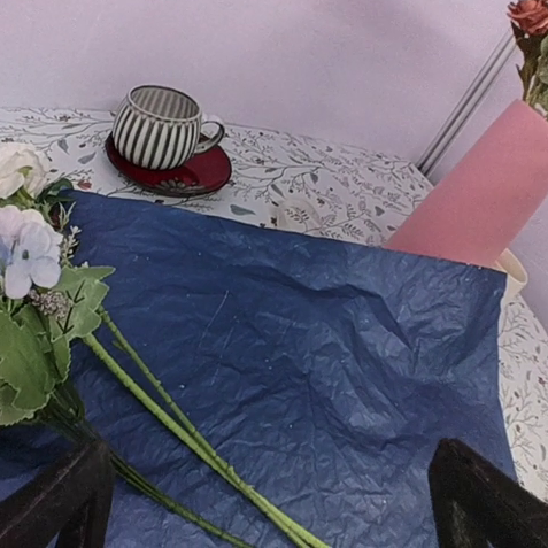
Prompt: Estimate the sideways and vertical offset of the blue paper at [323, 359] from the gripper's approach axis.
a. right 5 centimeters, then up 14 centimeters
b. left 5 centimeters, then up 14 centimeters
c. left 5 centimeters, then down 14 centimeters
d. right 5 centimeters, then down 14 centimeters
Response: d.

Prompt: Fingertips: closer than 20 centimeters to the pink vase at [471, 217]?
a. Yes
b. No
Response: b.

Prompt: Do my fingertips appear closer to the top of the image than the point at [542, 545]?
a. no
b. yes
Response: b.

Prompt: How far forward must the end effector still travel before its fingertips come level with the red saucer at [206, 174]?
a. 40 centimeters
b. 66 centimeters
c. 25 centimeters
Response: a.

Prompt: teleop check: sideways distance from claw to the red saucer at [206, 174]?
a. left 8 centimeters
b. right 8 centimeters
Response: a.

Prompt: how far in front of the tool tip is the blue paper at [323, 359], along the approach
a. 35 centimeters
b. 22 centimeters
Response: b.

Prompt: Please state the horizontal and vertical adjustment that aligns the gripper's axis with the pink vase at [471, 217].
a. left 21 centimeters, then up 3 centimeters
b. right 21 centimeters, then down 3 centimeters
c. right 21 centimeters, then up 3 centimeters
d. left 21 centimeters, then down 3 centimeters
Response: b.

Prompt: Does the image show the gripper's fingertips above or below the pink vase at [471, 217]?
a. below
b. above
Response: a.

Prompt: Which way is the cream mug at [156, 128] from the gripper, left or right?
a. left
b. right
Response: a.

